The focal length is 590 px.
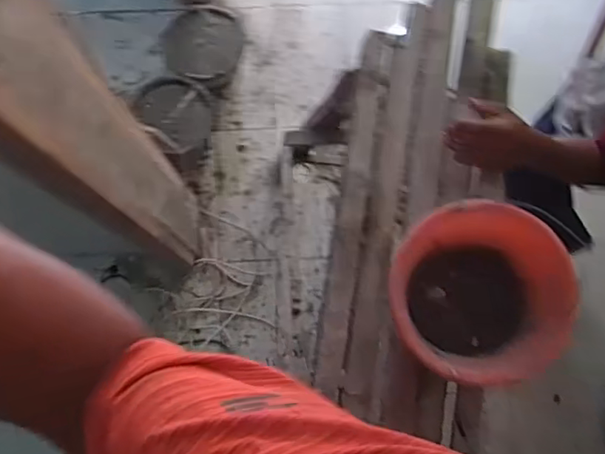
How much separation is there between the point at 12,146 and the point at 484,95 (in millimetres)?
783

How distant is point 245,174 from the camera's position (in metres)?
2.140

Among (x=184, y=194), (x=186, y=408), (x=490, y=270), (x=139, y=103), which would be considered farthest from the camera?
(x=139, y=103)

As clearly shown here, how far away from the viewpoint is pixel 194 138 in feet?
6.680

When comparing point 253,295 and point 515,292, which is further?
point 253,295

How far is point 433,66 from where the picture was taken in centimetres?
107.1

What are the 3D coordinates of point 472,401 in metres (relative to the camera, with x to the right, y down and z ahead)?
(0.262, 0.268, 0.909)

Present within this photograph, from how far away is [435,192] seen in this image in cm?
105.1

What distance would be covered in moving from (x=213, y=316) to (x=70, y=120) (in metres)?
1.157

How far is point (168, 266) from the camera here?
1.939m

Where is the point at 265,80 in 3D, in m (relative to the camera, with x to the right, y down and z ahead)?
(-0.134, -0.534, 2.164)

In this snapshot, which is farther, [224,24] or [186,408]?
[224,24]

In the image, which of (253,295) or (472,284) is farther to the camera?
(253,295)

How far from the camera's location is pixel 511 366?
0.932 m

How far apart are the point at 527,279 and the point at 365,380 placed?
0.966 feet

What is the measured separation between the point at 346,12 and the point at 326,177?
56.2 cm

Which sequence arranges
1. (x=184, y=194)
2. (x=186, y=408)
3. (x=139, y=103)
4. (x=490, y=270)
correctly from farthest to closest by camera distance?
(x=139, y=103)
(x=184, y=194)
(x=490, y=270)
(x=186, y=408)

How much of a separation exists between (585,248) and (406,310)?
1627 millimetres

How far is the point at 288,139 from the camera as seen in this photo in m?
1.472

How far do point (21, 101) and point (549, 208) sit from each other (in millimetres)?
1717

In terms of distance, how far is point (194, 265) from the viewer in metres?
2.027

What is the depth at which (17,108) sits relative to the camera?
79.2 centimetres

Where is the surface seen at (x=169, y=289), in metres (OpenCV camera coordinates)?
(-0.445, 0.208, 1.972)
